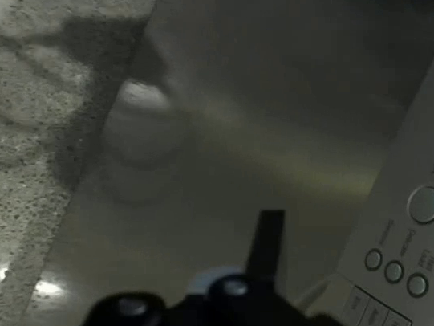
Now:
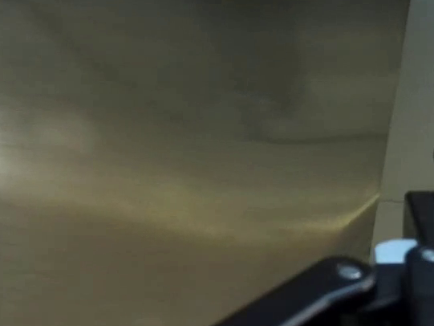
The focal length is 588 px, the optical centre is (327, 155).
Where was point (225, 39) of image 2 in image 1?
[303, 124]
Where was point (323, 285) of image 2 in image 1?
on the gripper
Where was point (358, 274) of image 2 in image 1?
on the gripper
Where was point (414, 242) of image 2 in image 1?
on the gripper
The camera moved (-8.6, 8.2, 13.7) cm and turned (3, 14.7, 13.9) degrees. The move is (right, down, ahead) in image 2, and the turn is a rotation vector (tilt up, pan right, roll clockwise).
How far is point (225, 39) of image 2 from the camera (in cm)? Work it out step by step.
Match in image 1: (303, 124)
Lens distortion: small
With the camera's turn undone = (303, 124) rotated by (-3, -14.7, -13.9) degrees = (145, 180)
Parallax in y = 180 - 39 = 141 px
Pixels from centre = 180 - 155 = 25 px
Depth = (focal length × move down - pixels from centre × move ahead) / parallax = (588 × 8.2 - 25 × 13.7) / 141 = (4821.6 - 342.5) / 141 = 4479.1 / 141 = 31.8 cm
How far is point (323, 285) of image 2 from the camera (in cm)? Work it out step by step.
Match in image 1: it moves with the camera, so can't triangulate
Estimated depth ≈ 11.5 cm
